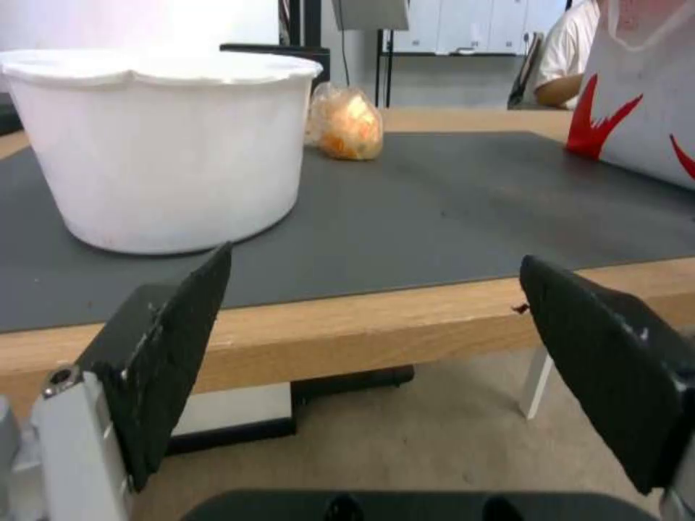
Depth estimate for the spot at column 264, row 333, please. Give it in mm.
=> 191 mm
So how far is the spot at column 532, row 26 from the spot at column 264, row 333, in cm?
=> 360.8 cm
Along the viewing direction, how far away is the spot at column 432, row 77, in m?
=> 2.928 m
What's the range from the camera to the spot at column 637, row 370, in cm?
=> 7.4 cm
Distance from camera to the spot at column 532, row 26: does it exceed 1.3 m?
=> yes
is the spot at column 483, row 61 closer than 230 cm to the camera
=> no
